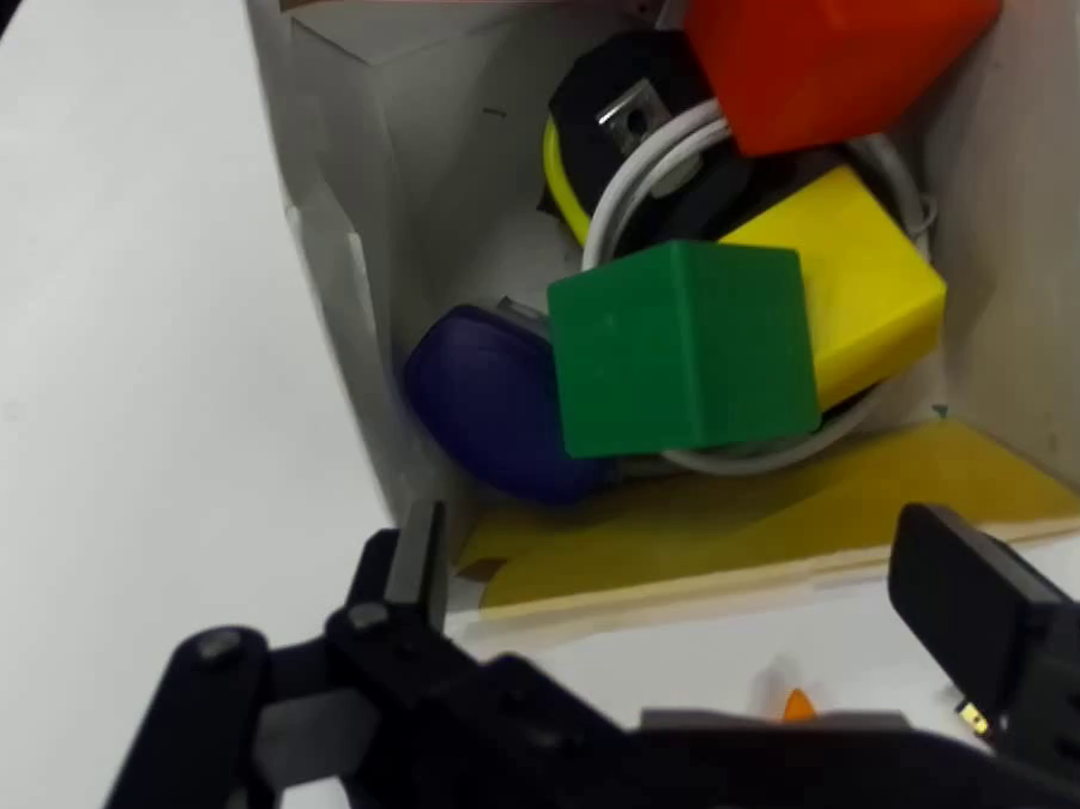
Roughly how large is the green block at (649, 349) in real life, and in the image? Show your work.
Physical size ≈ 6.8 cm
Edges: (556, 362), (807, 329)
Size in the image = √((807 − 556)² + (362 − 329)²) = 253 px
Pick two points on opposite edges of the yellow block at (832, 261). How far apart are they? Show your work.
Physical size ≈ 6.2 cm
Edges: (792, 195), (898, 371)
Size in the image = √((898 − 792)² + (371 − 195)²) = 205 px
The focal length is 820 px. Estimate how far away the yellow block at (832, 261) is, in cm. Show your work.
Distance = focal length × physical size / size in the image = 820 × 6.2 / 205 = 24.8 cm
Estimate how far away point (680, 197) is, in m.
0.253
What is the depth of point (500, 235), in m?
0.296
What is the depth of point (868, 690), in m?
0.320
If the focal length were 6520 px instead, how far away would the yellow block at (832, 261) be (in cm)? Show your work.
Distance = focal length × physical size / size in the image = 6520 × 6.2 / 205 = 197.2 cm
